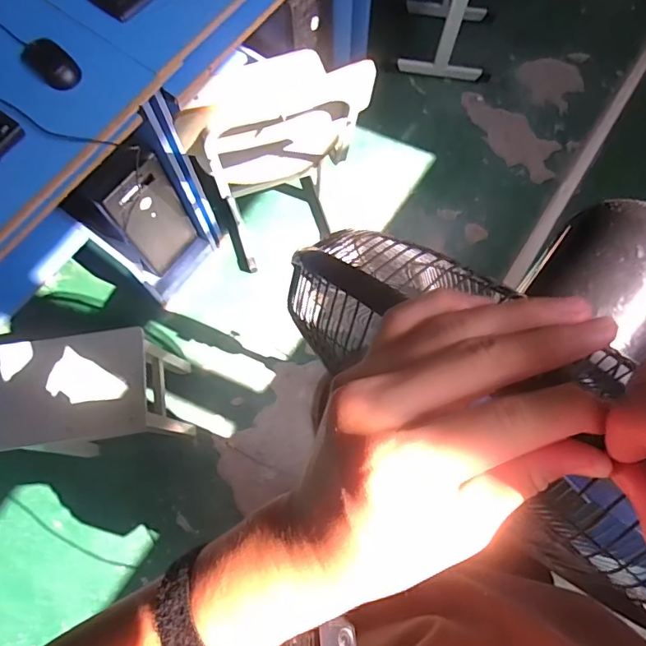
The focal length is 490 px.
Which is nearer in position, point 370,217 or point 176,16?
point 176,16

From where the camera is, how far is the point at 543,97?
192.8cm

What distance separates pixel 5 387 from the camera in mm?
1050

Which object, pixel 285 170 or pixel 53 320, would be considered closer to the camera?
pixel 53 320

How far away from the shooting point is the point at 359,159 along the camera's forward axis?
5.891ft

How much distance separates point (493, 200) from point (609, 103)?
69.7cm

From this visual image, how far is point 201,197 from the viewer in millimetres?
1390

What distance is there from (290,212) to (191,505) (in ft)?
3.277

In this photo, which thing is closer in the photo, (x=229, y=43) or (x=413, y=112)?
(x=229, y=43)

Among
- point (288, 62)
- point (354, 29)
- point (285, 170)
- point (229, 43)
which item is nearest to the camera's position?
point (229, 43)

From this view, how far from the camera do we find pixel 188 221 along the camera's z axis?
1454mm

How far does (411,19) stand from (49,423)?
1.989 meters

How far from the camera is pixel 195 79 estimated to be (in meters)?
1.089

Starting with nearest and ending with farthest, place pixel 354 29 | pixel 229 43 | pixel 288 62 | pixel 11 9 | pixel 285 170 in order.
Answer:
pixel 11 9, pixel 229 43, pixel 288 62, pixel 354 29, pixel 285 170

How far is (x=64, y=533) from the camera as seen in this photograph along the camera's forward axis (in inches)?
55.48

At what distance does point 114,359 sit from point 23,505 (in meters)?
0.707

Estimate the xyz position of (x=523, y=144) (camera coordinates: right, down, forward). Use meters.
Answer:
(0.749, -0.666, 1.836)

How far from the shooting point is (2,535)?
1402 millimetres

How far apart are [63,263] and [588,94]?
81.46 inches

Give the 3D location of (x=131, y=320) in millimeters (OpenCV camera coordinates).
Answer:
(-634, -10, 1629)

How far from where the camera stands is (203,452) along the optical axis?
1.467 m

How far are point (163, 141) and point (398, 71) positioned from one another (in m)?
1.171

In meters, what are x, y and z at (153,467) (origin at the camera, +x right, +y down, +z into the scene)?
(-0.487, 0.414, 1.414)
